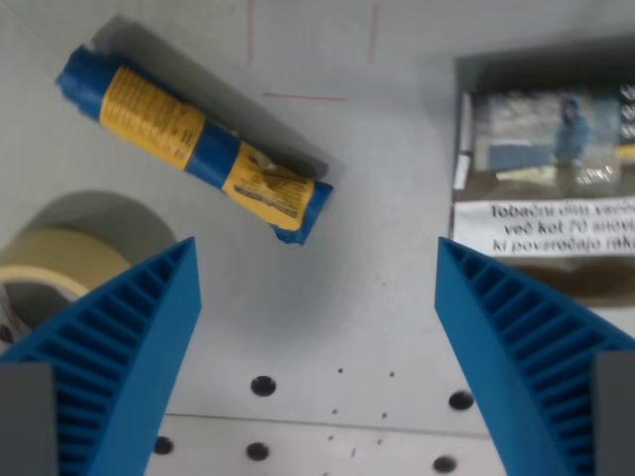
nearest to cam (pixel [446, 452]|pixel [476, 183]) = Pixel [476, 183].
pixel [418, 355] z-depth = 0.41 meters.
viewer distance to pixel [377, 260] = 0.38 meters.
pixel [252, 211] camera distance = 0.36 meters.
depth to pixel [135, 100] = 0.30 meters.
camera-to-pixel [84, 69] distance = 0.29 meters.
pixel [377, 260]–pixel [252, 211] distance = 0.08 meters.
